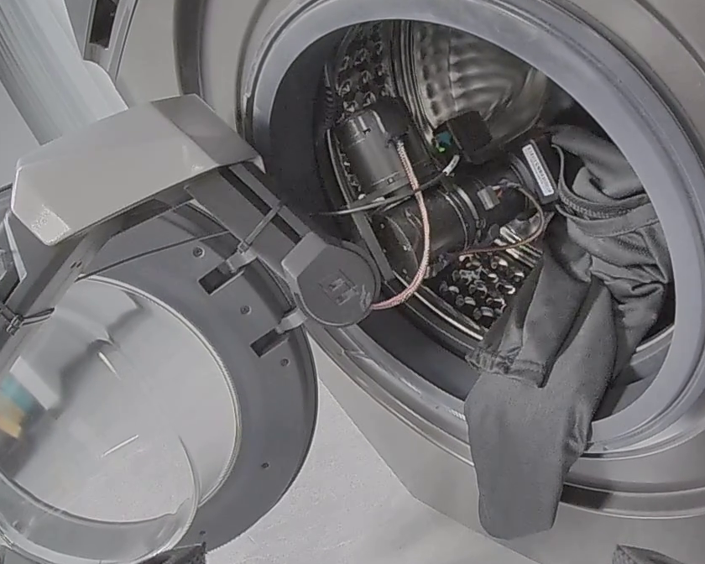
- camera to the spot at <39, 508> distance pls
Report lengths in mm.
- 395 mm
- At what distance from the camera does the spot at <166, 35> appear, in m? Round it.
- 0.28 m
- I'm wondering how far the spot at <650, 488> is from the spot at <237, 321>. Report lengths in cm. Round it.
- 36 cm
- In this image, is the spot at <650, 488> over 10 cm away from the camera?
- yes
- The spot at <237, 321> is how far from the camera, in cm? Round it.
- 39 cm
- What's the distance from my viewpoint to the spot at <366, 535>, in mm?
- 654 mm
